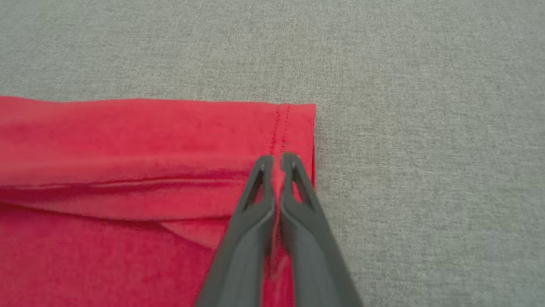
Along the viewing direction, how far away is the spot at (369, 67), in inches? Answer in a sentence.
The spot at (369, 67) sits 7.3 in from the camera.
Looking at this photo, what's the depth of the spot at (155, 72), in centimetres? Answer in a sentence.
The range from the camera to the spot at (155, 72) is 18.9 cm.
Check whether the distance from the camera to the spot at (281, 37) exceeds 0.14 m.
yes
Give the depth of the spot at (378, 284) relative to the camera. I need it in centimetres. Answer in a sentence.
Along the camera's viewing axis, the spot at (378, 284) is 12.5 cm out.
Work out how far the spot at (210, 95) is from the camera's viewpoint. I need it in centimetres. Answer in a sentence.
The spot at (210, 95) has a depth from the camera of 17.6 cm.
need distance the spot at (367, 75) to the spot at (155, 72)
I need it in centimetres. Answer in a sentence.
The Euclidean distance from the spot at (367, 75) to the spot at (155, 72) measures 12.7 cm.
